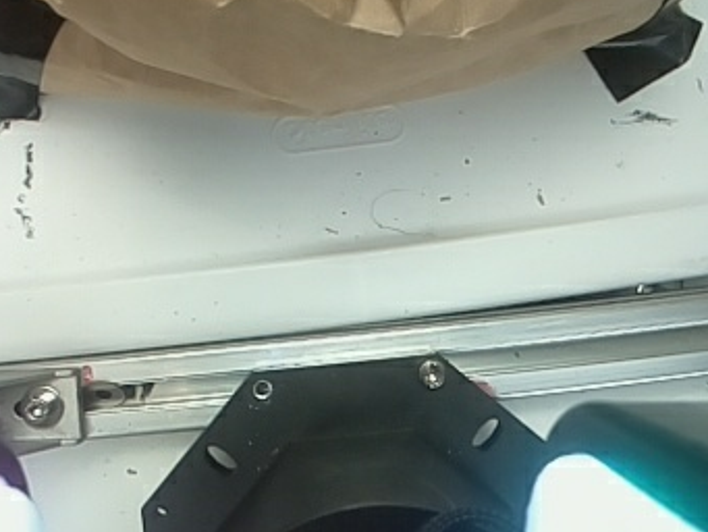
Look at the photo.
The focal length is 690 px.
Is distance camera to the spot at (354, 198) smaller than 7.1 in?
no
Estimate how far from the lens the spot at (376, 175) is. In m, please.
Close to 0.259 m.
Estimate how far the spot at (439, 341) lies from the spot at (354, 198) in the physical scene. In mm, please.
It comes to 61 mm.
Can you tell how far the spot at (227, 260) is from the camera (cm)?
It's about 25.4 cm away.
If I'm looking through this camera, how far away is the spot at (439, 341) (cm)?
Somewhere near 25.6 cm.
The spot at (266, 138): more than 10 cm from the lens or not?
yes
